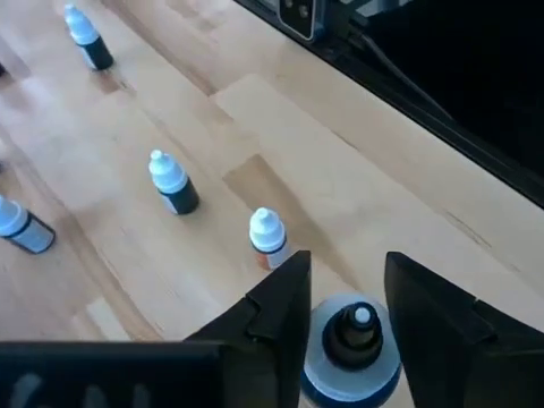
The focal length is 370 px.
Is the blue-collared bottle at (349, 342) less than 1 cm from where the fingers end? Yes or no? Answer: No.
